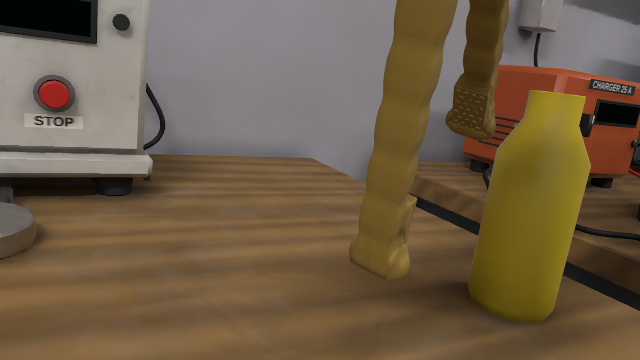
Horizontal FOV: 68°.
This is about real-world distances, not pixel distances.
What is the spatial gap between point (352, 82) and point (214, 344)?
29.03 inches

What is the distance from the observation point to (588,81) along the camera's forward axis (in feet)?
2.77

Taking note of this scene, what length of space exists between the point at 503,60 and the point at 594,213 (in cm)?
51.1

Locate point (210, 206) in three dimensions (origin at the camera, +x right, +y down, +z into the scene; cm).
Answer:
(-12.4, 3.0, 53.6)

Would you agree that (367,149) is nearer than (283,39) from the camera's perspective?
No

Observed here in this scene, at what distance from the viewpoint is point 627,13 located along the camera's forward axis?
1324 mm

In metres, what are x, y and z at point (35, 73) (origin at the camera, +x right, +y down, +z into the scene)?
(-0.267, -0.100, 0.446)

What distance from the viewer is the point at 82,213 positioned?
463 mm

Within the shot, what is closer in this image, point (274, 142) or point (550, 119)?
point (550, 119)

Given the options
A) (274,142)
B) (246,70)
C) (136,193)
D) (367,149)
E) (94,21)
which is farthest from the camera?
(367,149)

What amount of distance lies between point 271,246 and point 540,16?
3.075ft

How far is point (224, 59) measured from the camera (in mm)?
810

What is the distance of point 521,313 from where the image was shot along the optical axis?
1.161 ft

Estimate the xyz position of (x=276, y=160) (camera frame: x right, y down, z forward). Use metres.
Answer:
(-0.077, -0.034, 0.839)

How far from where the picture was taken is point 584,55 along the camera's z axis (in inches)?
50.38

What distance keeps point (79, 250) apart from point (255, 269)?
14.2cm

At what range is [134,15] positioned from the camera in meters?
0.47

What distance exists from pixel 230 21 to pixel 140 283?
57.1 cm

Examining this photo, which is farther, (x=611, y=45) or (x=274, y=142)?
(x=611, y=45)

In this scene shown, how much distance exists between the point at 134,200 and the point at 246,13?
0.43 metres

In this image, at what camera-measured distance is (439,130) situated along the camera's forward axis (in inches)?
43.05

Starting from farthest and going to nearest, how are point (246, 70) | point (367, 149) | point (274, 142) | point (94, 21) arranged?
point (367, 149) > point (274, 142) > point (246, 70) > point (94, 21)

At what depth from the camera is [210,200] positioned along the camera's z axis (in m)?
0.56
